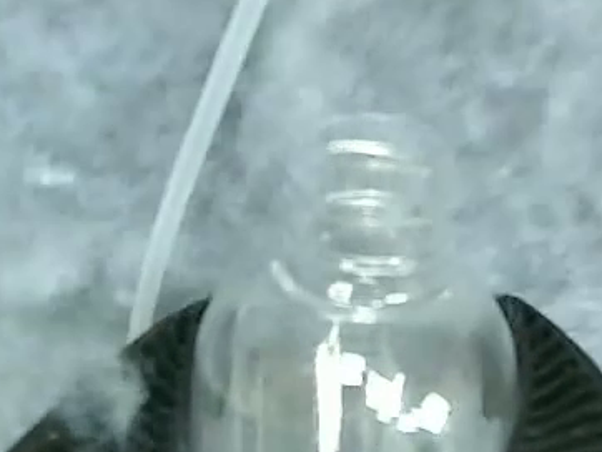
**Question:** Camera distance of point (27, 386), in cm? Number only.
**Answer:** 13.7

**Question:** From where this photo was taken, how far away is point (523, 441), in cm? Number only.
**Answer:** 9.5

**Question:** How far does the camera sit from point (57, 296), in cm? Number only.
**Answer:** 12.8

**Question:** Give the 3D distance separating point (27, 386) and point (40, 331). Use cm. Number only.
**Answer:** 1.3

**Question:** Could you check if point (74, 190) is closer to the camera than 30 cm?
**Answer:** yes

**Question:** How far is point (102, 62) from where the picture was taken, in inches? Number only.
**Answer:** 4.2

